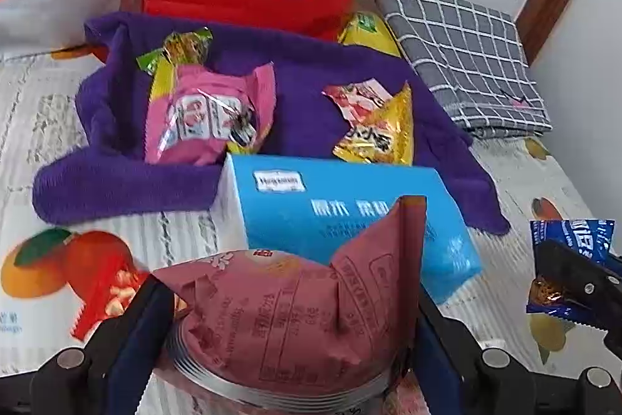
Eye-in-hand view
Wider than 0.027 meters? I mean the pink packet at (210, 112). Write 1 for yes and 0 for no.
1
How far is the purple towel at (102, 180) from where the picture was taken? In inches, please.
8.1 inches.
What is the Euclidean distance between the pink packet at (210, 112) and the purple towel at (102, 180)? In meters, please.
0.078 meters.
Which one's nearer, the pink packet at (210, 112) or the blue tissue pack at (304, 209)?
The blue tissue pack.
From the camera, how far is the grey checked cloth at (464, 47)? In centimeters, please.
51.3 centimeters.
